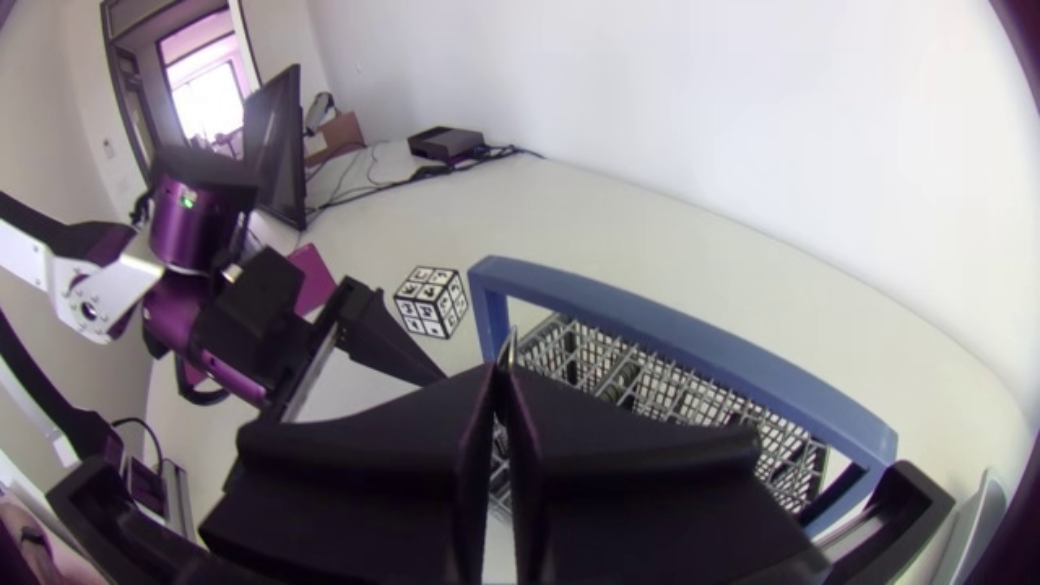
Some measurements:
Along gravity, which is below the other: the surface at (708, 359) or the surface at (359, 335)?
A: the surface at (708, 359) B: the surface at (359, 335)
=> B
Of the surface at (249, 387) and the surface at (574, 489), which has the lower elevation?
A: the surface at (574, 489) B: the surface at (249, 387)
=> B
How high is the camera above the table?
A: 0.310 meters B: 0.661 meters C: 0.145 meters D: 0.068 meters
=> A
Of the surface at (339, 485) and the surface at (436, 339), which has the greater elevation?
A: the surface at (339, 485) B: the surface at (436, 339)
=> A
